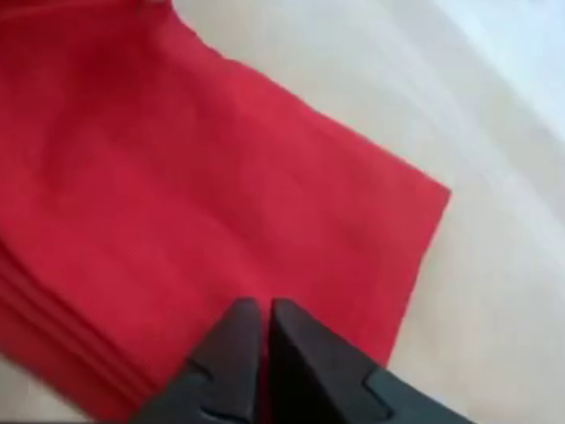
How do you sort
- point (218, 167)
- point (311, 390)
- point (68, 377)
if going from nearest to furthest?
point (311, 390) → point (68, 377) → point (218, 167)

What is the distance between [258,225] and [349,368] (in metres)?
0.073

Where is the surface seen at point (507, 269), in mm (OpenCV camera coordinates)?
(74, 19, 179)

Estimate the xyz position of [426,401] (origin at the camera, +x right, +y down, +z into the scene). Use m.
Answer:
(0.018, 0.024, 0.067)

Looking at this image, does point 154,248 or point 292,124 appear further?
point 292,124

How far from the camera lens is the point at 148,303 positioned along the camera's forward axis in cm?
11.7

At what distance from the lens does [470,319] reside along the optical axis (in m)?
0.157

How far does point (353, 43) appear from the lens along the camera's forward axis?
238 millimetres

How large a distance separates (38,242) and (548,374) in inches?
5.75

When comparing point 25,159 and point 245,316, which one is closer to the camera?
point 245,316

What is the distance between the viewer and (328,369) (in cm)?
7.3

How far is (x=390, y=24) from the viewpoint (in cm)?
26.6

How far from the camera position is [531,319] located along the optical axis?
0.168 m

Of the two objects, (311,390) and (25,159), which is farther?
(25,159)

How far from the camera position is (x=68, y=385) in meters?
0.099

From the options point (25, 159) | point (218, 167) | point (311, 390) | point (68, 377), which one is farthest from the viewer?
point (218, 167)

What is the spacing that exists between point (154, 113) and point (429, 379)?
107mm

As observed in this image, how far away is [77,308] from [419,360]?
90mm

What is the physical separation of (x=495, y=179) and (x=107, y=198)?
6.03 inches

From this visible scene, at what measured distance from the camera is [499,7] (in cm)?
34.5

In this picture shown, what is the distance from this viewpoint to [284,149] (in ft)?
0.523

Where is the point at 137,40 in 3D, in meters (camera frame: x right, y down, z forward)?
(-0.048, -0.056, 0.164)

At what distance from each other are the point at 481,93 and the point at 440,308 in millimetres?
140
